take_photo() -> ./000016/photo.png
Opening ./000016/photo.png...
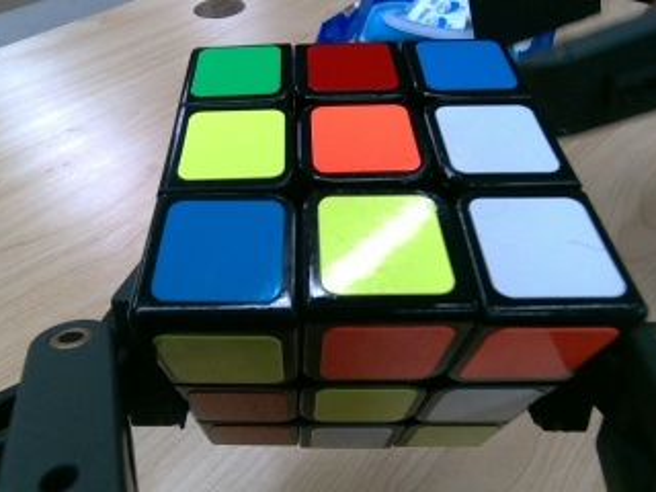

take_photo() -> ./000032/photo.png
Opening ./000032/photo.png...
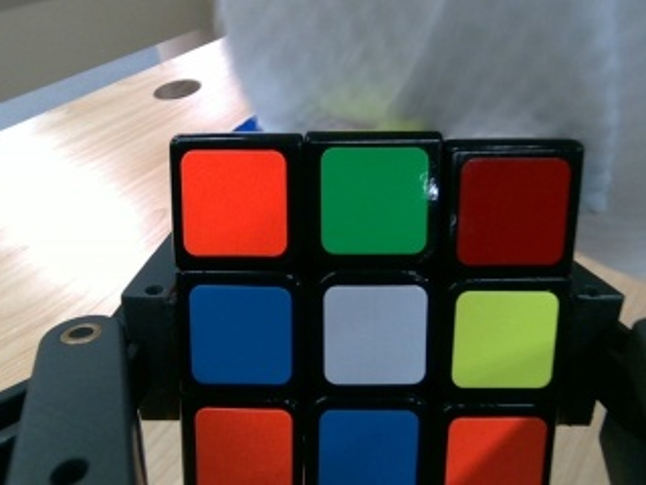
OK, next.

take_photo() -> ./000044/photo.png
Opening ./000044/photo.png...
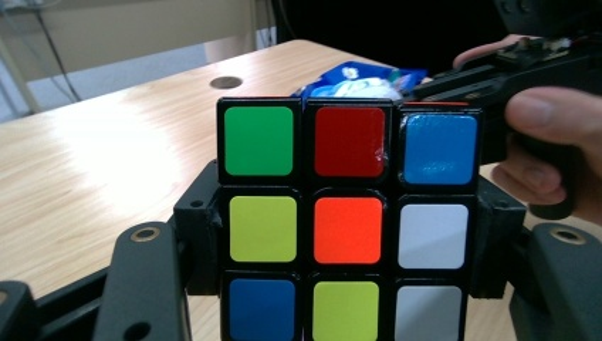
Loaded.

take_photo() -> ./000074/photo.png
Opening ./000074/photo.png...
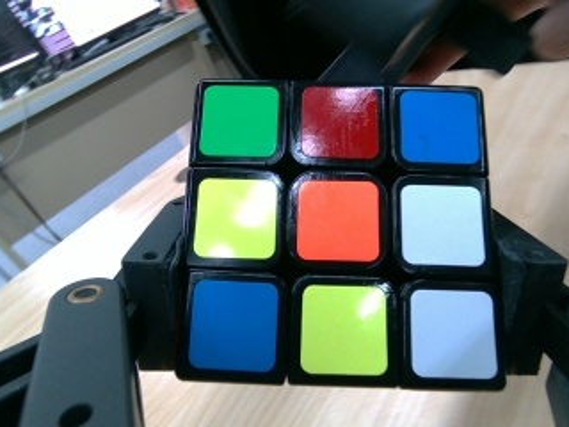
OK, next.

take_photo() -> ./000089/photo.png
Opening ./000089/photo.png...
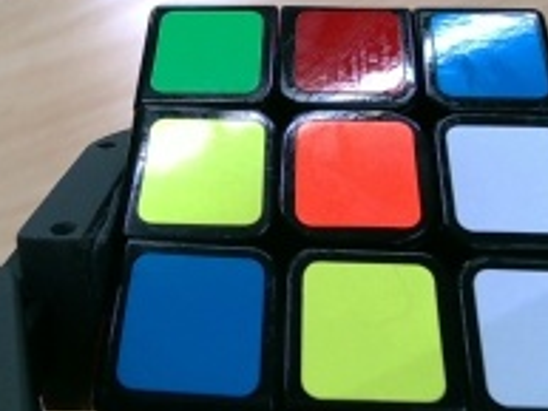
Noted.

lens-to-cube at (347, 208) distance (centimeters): 7.6
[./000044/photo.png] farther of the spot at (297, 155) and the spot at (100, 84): spot at (100, 84)
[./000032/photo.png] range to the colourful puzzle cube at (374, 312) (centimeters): 7.0
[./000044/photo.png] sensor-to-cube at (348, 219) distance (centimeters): 7.4
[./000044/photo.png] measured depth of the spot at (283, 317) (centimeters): 7.8
